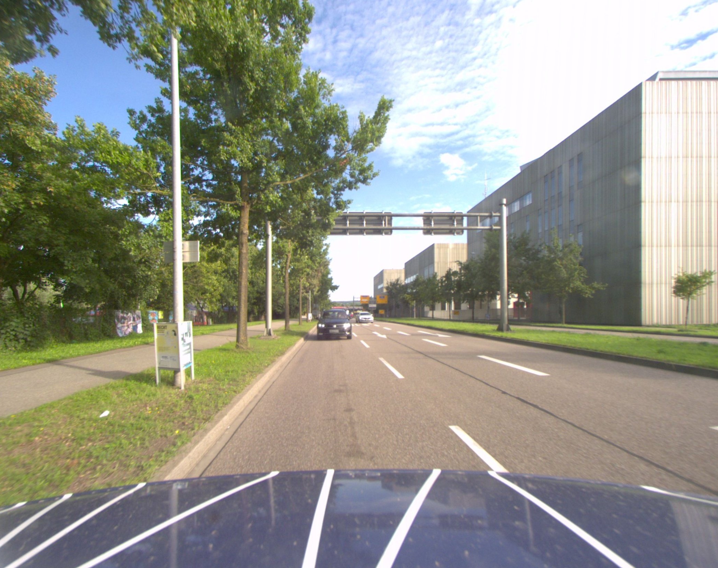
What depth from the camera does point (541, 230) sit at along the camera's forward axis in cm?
4855

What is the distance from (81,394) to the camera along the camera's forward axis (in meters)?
5.43

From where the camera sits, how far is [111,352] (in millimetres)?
10091

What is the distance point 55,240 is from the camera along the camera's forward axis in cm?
994

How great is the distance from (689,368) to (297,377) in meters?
8.82

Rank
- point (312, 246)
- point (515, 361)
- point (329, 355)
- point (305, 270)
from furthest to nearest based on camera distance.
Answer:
point (305, 270) → point (312, 246) → point (329, 355) → point (515, 361)

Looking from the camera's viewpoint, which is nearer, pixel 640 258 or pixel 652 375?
pixel 652 375

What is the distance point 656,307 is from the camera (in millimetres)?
32900

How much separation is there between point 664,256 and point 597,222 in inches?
288

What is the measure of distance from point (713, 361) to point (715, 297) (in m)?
35.7

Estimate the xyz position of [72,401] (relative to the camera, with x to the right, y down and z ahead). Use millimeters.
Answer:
(-5194, 2094, 5025)

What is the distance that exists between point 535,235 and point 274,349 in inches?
1908

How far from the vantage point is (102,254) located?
12832mm

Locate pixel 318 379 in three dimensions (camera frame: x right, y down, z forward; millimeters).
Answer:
(-1027, 2321, 7385)

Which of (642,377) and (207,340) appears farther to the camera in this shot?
(207,340)

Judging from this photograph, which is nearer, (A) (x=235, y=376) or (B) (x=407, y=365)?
(A) (x=235, y=376)

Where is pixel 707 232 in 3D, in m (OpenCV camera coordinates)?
(33.05, -4.63, 34.13)

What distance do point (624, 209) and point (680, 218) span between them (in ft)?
14.3

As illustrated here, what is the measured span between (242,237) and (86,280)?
746 centimetres

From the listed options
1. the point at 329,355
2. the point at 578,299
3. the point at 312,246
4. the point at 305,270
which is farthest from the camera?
the point at 578,299

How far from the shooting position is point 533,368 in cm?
869

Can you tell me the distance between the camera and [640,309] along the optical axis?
33049 millimetres

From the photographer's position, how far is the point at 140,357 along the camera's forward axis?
370 inches
